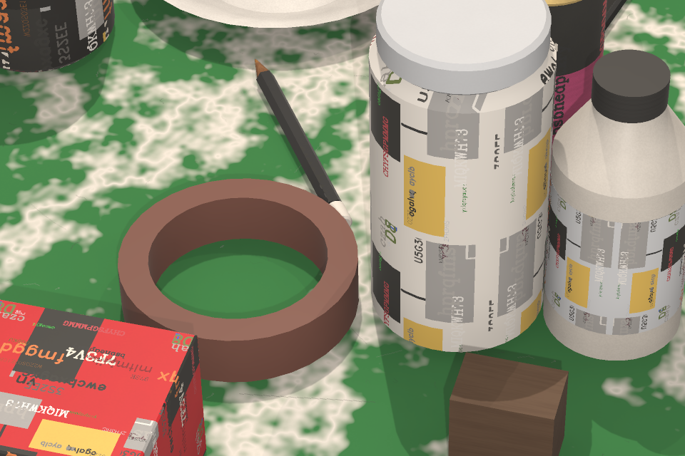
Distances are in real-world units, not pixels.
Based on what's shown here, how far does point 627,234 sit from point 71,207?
266 mm

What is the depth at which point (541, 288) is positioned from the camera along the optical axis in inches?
38.84

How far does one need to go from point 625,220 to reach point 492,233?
0.172ft

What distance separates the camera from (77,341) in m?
0.898

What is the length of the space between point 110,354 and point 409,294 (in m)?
0.136

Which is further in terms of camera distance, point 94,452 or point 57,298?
point 57,298

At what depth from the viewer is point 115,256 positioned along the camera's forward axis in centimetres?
103.2

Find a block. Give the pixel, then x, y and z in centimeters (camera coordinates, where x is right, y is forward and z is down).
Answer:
[506, 408], at (6.3, 90.8, 7.0)

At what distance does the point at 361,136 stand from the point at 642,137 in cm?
20.6

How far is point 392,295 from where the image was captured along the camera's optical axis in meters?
0.972

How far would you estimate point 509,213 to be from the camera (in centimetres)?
93.1

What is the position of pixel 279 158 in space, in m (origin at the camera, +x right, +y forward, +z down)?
(-0.029, 1.080, -0.032)

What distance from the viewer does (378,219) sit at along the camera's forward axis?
955 millimetres

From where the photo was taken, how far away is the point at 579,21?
0.957m

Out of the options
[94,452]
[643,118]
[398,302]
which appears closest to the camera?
[94,452]

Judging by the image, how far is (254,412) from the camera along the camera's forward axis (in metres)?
0.960

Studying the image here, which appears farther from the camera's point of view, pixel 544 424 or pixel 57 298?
pixel 57 298

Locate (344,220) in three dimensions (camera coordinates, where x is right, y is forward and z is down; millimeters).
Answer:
(1, 1011, -3)
